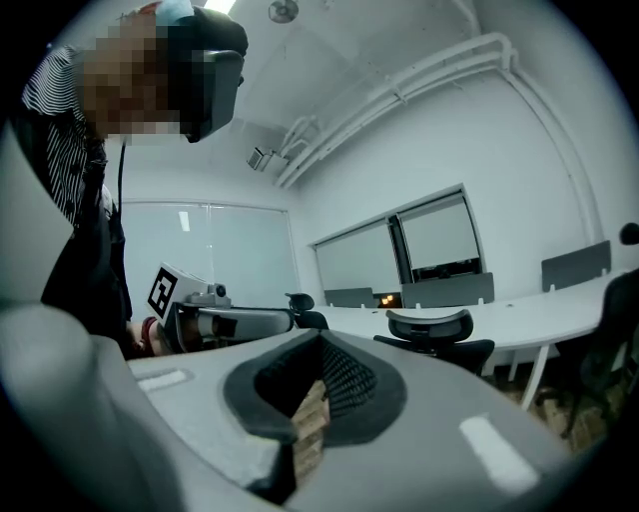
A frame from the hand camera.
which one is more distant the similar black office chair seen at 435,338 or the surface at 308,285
surface at 308,285
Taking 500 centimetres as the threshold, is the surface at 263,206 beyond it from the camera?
No
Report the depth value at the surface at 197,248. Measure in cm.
149
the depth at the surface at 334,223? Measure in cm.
209
